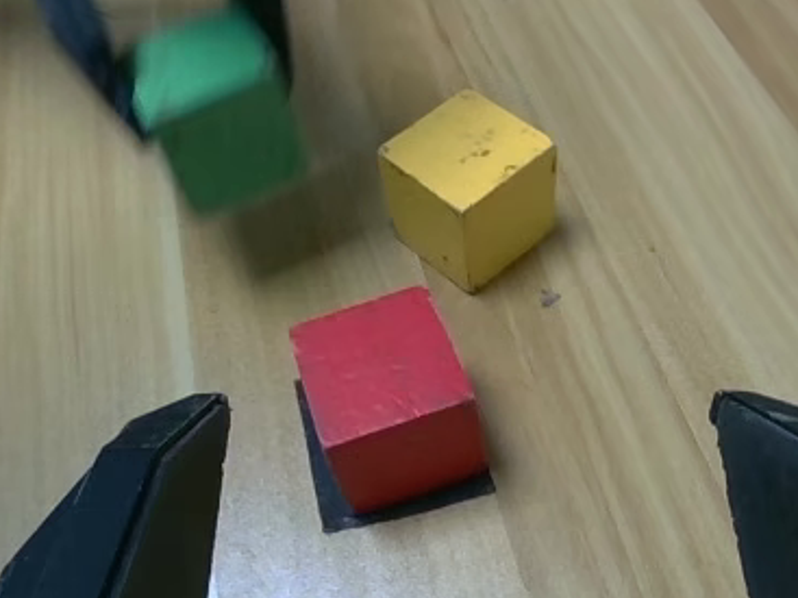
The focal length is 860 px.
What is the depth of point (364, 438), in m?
0.211
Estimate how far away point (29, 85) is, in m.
0.369
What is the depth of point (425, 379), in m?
0.215
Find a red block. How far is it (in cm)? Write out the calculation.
Position in the image: (383, 396)
Endpoints: (358, 303), (422, 495)
Size in pixels = √((422 - 358)² + (495 - 303)²) = 202 px
True size ≈ 5.5 cm
Distance from the camera = focal length × true size / size in pixels = 860 × 5.5 / 202 = 23.4 cm
